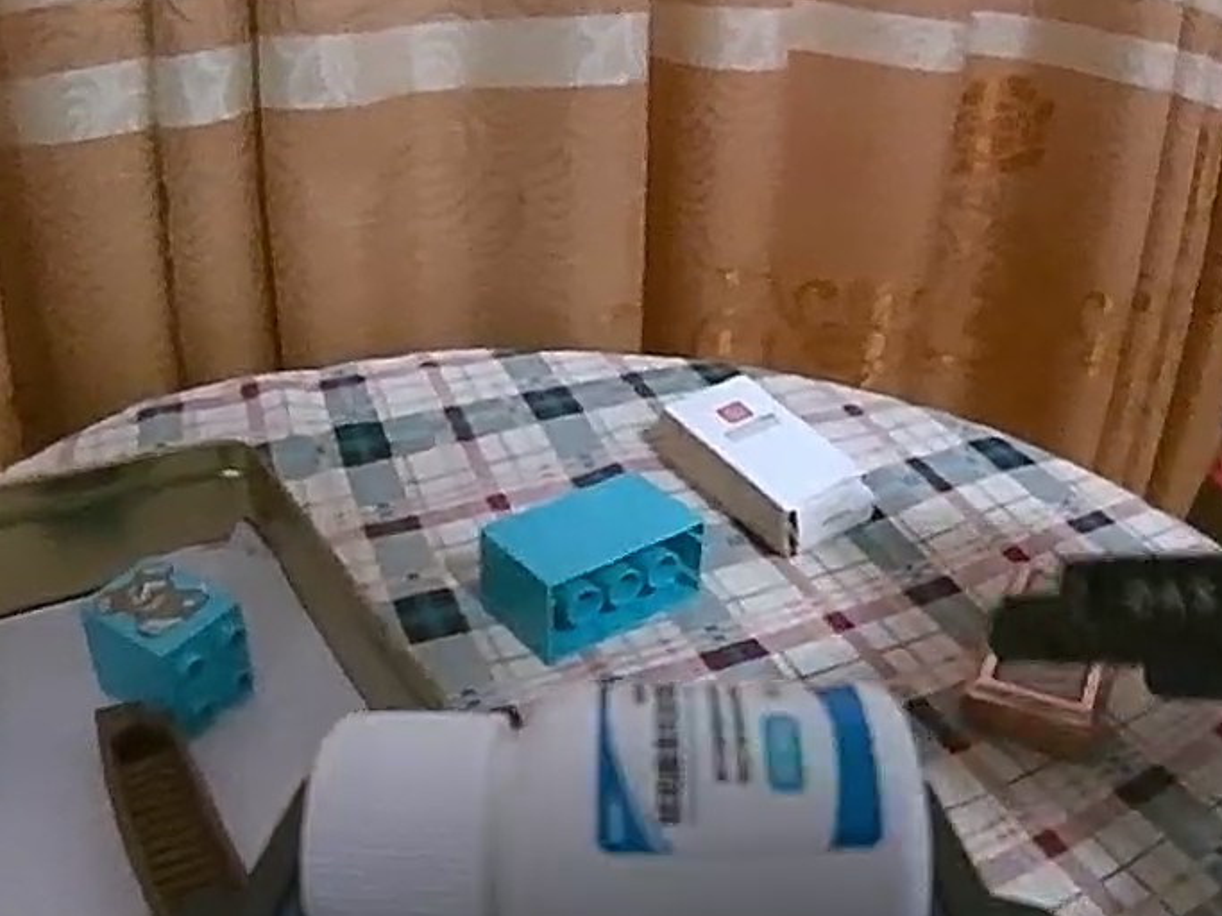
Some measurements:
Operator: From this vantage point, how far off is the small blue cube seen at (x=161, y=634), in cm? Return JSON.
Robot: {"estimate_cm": 27.5}
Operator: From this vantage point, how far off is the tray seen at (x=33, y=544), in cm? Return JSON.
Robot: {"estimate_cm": 32.2}
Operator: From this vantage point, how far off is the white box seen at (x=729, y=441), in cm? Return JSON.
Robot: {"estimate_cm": 40.2}
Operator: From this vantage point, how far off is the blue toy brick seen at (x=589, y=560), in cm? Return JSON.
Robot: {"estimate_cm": 33.2}
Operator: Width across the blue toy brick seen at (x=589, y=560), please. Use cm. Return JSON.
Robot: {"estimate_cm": 4.7}
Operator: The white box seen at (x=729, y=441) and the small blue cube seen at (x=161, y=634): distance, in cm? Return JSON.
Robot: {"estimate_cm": 21.6}
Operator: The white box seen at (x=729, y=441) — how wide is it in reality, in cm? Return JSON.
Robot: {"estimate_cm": 4.6}
